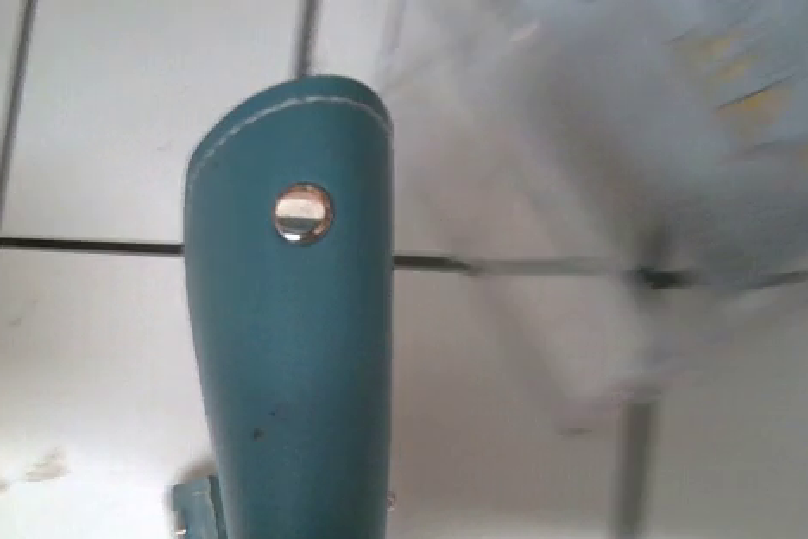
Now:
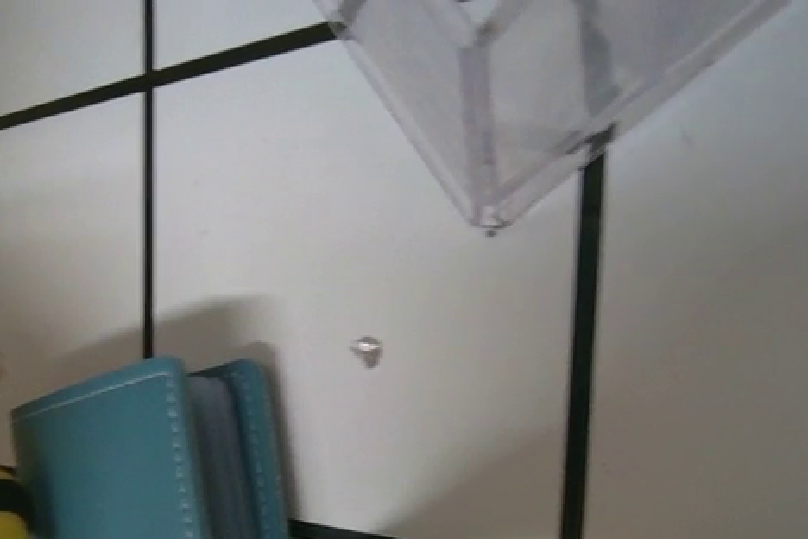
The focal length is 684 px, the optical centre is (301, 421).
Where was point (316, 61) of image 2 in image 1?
[436, 281]
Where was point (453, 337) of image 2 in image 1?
[532, 500]
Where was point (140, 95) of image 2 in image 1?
hidden
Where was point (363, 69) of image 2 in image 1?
[475, 298]
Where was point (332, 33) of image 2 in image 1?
[451, 265]
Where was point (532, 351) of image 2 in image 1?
[591, 517]
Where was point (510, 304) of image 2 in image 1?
[576, 483]
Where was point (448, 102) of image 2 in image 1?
[540, 337]
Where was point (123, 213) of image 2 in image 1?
hidden
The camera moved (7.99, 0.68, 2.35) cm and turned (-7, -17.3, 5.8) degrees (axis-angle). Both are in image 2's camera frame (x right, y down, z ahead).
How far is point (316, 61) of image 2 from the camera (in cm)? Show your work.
Match in image 1: (436, 281)
Lens distortion: small
Corrected for the turn = (436, 281) rotated by (7, 17.3, -5.8) degrees = (659, 142)
Shift in x = 659 − 316 = 343 px
Pixels from centre = 659 − 301 = 358 px
Depth = (focal length × move right − pixels from centre × move ahead) ÷ shift = (684 × 7.99 − 358 × 2.35) ÷ 343 = (5465.16 − 841.3) ÷ 343 = 4623.86 ÷ 343 = 13.5 cm
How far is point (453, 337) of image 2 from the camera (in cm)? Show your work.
Match in image 1: (532, 500)
Lens distortion: small
Corrected for the turn = (532, 500) rotated by (7, 17.3, -5.8) degrees = (799, 383)
Shift in x = 799 − 453 = 346 px
Pixels from centre = 799 − 301 = 498 px
Depth = (focal length × move right − pixels from centre × move ahead) ÷ shift = (684 × 7.99 − 498 × 2.35) ÷ 346 = (5465.16 − 1170.3) ÷ 346 = 4294.86 ÷ 346 = 12.4 cm
